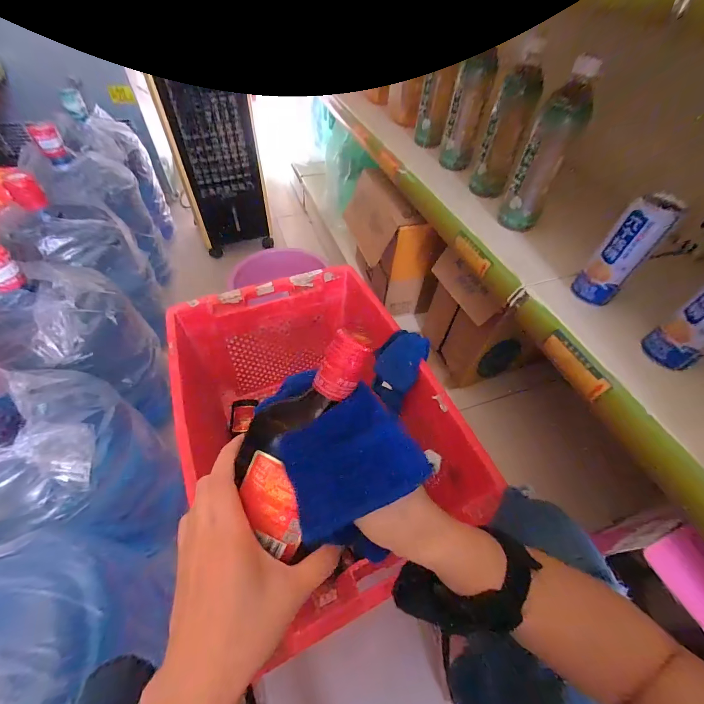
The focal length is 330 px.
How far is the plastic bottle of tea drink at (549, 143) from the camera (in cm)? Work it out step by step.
Edge pixels: (595, 56), (505, 228)
Physical size ≈ 28.2 cm
Apparent size = √((595 - 505)² + (228 - 56)²) = 194 px
Depth = focal length · physical size / apparent size = 330 · 28.2 / 194 = 48.0 cm
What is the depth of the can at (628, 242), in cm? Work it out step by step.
Edge pixels: (669, 194), (581, 301)
Physical size ≈ 17.0 cm
Apparent size = √((669 - 581)² + (301 - 194)²) = 139 px
Depth = focal length · physical size / apparent size = 330 · 17.0 / 139 = 40.4 cm
